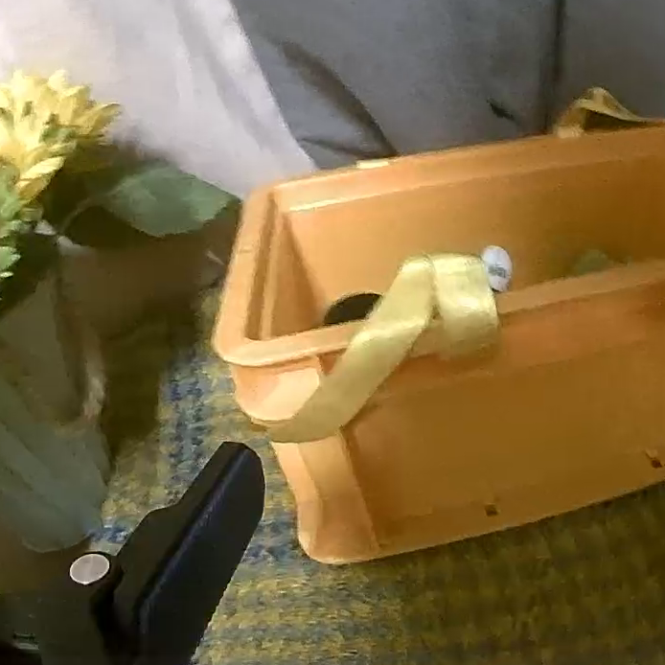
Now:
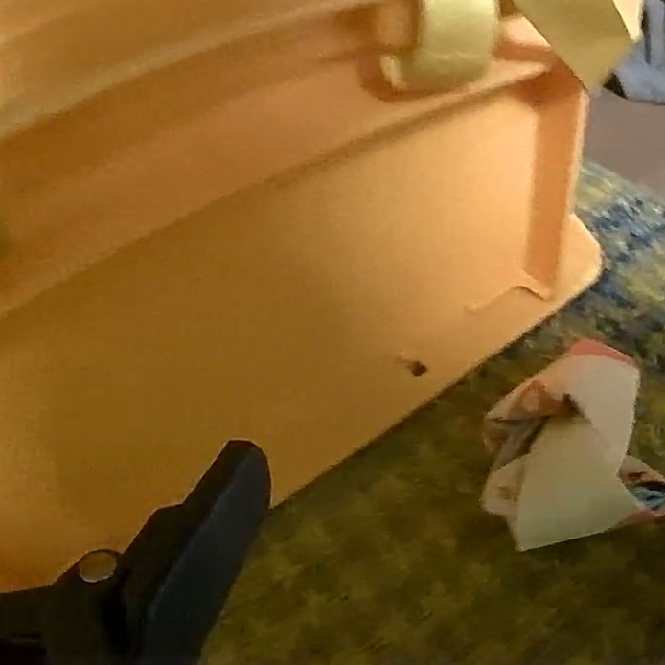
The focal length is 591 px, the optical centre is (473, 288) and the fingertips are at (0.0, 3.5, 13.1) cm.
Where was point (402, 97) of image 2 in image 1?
out of view
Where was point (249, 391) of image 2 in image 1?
[559, 448]
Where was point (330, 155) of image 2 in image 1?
[634, 342]
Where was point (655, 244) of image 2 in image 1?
out of view
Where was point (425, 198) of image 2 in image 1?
out of view
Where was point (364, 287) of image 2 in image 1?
[636, 409]
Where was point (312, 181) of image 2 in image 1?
[624, 352]
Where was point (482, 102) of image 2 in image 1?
out of view
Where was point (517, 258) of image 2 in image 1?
out of view
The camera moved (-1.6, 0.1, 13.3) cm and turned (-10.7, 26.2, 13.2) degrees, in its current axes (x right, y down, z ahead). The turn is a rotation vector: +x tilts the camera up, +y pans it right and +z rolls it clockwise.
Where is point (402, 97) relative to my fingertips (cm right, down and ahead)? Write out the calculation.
Match in image 1: out of view, so can't triangulate
Depth ~ 12.4 cm
Right of the camera ~ -1.6 cm
Down from the camera ~ -4.2 cm
Offset = (right, down, depth) - fingertips = (-1.6, -4.2, 12.4) - (0.0, 3.5, 13.1) = (-1.6, -7.7, -0.7) cm
If I closed now, would that point be between the fingertips? no
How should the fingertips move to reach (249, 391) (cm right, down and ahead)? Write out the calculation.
Match in image 1: (559, 448)
Lens distortion: too large to triangulate
Depth ~ 15.4 cm
Right of the camera ~ -6.2 cm
Down from the camera ~ 2.9 cm
Offset = (right, down, depth) - fingertips = (-6.2, 2.9, 15.4) - (0.0, 3.5, 13.1) = (-6.2, -0.6, 2.3) cm
If I closed now, would that point be between the fingertips? no
